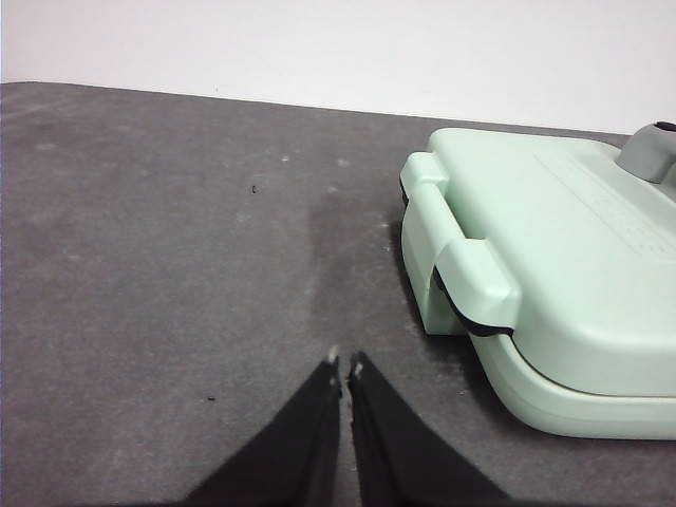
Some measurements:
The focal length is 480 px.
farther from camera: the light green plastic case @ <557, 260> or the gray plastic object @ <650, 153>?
The gray plastic object
